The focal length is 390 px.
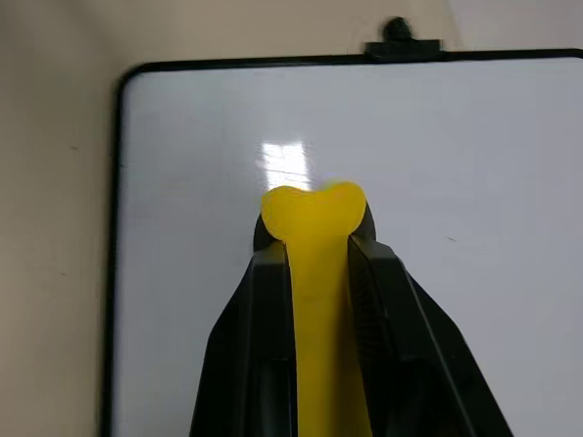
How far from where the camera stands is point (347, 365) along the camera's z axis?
8.9cm

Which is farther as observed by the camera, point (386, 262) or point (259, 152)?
point (259, 152)

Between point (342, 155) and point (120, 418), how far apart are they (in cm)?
10.6

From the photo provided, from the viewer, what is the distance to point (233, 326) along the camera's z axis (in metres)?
0.067

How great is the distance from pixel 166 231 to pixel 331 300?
0.056m

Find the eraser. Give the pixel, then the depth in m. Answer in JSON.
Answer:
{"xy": [315, 230], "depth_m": 0.100}

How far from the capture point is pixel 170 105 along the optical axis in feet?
0.437

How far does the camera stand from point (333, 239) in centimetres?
10.0

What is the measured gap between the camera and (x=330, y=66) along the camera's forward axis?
0.147 metres

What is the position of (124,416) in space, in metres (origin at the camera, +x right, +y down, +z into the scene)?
(-0.045, 0.054, 0.103)

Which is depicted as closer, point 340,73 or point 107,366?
point 107,366

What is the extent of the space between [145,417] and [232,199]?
6.8cm

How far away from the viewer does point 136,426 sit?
10.2 cm

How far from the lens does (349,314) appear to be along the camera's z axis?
93mm

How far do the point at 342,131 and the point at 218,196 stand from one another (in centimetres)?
5.1

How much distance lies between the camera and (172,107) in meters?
0.133

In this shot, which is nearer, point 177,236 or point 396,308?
point 396,308

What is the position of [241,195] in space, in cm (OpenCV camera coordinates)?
(-1.6, -0.8, 12.6)
